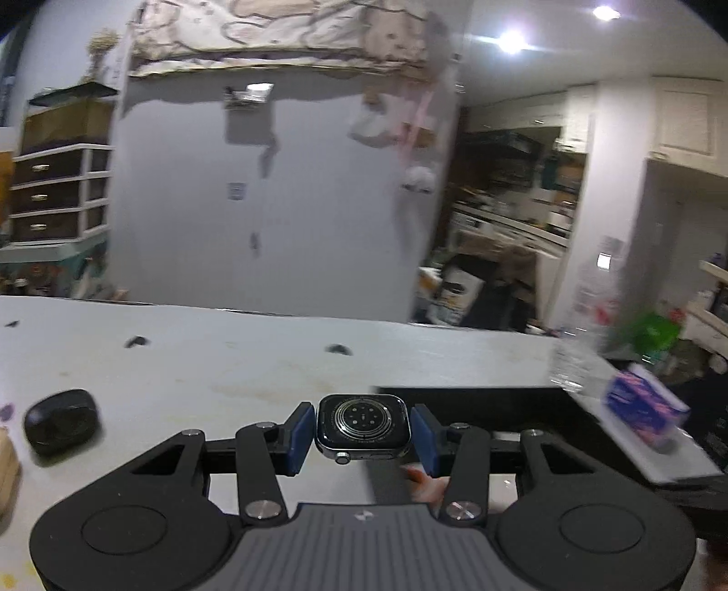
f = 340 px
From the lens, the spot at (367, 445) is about 0.12 meters away.
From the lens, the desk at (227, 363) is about 0.35 meters away.
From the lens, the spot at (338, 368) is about 0.38 meters away.
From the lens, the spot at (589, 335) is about 0.38 meters away.
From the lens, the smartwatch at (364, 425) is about 0.13 meters away.
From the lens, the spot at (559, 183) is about 1.69 meters away.
